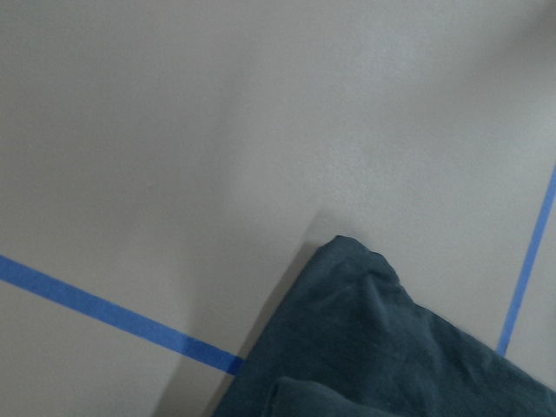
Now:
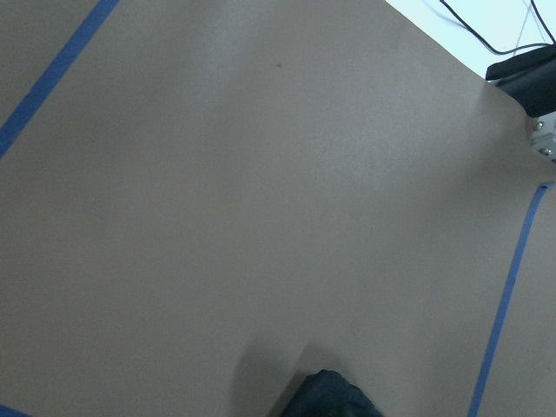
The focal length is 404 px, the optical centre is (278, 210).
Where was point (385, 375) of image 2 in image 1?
[407, 252]
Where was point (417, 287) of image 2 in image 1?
[444, 158]
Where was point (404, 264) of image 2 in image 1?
[430, 131]
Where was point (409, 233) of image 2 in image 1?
[436, 96]
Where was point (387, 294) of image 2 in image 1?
[411, 162]
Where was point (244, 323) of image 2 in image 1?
[245, 181]
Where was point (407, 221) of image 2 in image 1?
[433, 82]
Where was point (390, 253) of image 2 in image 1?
[414, 116]
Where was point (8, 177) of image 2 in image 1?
out of view
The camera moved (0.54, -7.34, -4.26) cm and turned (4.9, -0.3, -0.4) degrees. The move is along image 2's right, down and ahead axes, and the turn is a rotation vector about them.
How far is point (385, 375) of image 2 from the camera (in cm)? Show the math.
Match in image 1: (407, 252)
Lens distortion: small
Corrected for the turn = (407, 252) rotated by (-4.9, 0.3, 0.4) degrees = (411, 288)
Disparity in y = 288 - 375 = -87 px
Pixels from centre = 288 - 210 = 78 px
Depth = (focal length * move down - pixels from centre * move ahead) / disparity = (404 * (-7.34) - 78 * (-4.26)) / (-87) = (-2965.36 - (-332.28)) / (-87) = -2633.08 / (-87) = 30.3 cm
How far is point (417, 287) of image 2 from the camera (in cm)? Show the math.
Match in image 1: (444, 158)
Lens distortion: small
Corrected for the turn = (444, 158) rotated by (-4.9, 0.3, 0.4) degrees = (446, 194)
Disparity in y = 194 - 287 = -93 px
Pixels from centre = 194 - 210 = -16 px
Depth = (focal length * move down - pixels from centre * move ahead) / disparity = (404 * (-7.34) - (-16) * (-4.26)) / (-93) = (-2965.36 - 68.16) / (-93) = -3033.52 / (-93) = 32.6 cm
